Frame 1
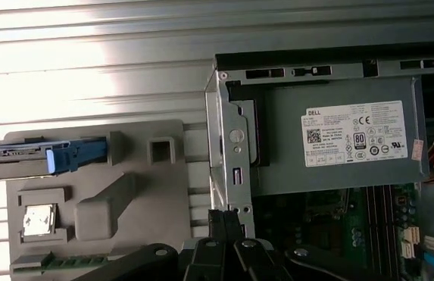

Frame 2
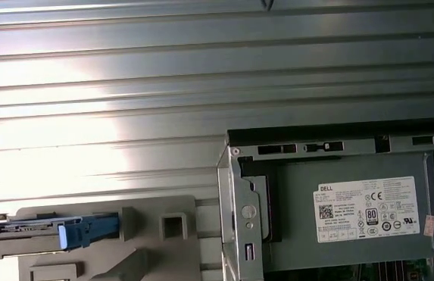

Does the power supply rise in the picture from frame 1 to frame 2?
no
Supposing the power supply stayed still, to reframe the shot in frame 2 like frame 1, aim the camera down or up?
down
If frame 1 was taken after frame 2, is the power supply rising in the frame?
yes
